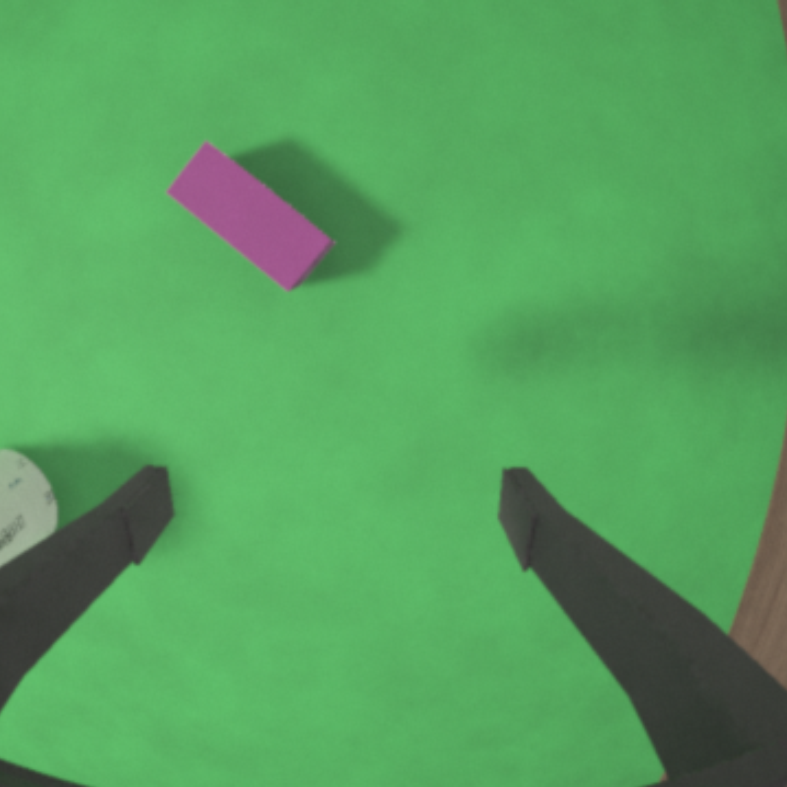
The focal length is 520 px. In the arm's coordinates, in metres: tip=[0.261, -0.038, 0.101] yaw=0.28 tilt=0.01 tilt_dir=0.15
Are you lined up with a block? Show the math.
Block: at (251, 218)
Going straight down, the gripper lands at: (346, 380)
Error right in the image ≈ -0.038 m
Error up in the image ≈ 0.078 m
Image right, in the arm's axes = (cos(yaw), sin(yaw)) = (cos(0.28), sin(0.28)) = (0.961, 0.276)
Image up, in the arm's axes = (-sin(yaw), cos(yaw)) = (-0.276, 0.961)
Move = error right × image right + error up × image up = -0.038 × (0.961, 0.276) + 0.078 × (-0.276, 0.961) = (-0.058, 0.064) m
New position = tip + move = (0.261, -0.038) + (-0.058, 0.064) = (0.203, 0.026) m
Distance to move = √((-0.058)² + 0.064²) = 0.086 m
Lined up (within 0.02 m)? 0.086 ≥ 0.02, so no
